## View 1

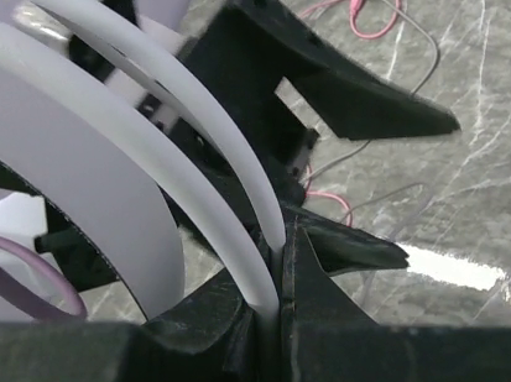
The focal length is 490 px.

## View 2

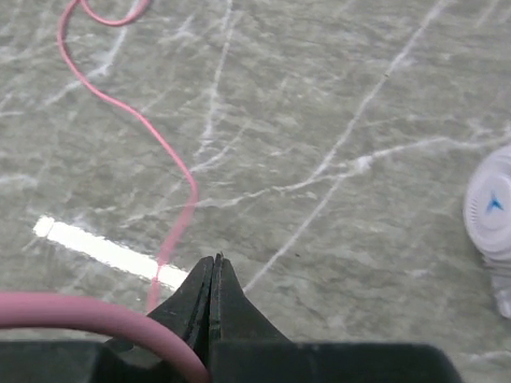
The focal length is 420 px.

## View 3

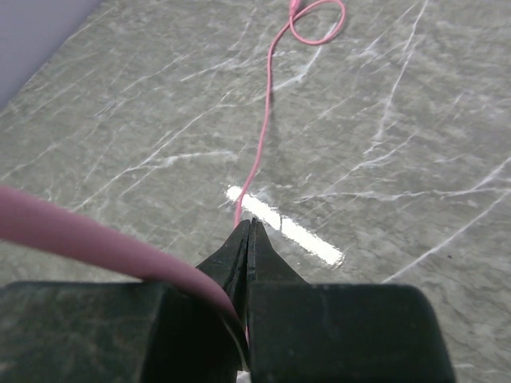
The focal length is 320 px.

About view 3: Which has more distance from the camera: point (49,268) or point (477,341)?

point (49,268)

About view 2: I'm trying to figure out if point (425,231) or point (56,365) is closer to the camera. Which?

point (56,365)

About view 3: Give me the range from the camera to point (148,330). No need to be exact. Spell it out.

three centimetres

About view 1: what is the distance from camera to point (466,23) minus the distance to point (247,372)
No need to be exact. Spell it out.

forty-six centimetres

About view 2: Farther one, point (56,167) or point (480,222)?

point (56,167)

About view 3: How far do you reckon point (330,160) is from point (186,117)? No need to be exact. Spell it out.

twenty-one centimetres

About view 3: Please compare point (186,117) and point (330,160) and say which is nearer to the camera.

point (330,160)

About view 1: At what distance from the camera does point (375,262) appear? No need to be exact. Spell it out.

twenty centimetres

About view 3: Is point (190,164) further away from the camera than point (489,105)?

yep

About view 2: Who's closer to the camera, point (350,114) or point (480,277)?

point (480,277)

